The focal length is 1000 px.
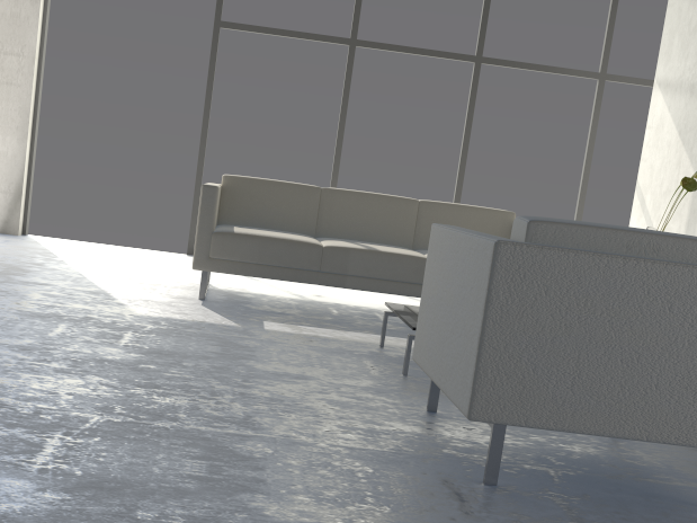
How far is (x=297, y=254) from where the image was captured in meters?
5.13

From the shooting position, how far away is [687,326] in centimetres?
244

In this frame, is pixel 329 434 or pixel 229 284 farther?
pixel 229 284

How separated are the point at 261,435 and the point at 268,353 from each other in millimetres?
1244

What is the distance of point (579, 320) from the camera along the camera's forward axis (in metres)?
2.41

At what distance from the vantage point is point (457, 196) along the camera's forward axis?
25.6ft

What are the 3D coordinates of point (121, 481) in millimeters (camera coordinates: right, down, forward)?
(-477, 462, 2051)

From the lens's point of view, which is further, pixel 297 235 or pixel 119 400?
pixel 297 235

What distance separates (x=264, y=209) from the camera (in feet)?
18.7

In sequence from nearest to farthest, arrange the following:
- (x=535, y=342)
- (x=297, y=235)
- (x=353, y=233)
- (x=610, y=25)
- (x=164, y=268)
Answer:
(x=535, y=342) → (x=297, y=235) → (x=353, y=233) → (x=164, y=268) → (x=610, y=25)

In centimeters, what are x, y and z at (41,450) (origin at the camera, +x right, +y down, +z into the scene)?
(-69, 42, 218)

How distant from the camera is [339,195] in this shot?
5.73m

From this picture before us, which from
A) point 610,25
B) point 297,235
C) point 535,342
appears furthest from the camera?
point 610,25

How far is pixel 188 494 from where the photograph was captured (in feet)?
6.69

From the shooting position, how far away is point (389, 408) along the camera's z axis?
124 inches

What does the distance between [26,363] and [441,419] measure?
4.28ft

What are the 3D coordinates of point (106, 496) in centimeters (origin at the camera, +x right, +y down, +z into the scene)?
(-48, 47, 195)

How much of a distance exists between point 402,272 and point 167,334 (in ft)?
5.31

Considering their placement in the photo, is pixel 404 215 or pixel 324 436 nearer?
pixel 324 436

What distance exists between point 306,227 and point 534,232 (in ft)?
11.0

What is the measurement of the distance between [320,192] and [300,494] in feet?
12.1

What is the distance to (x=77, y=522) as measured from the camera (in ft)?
5.86

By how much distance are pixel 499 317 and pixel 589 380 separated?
270 millimetres
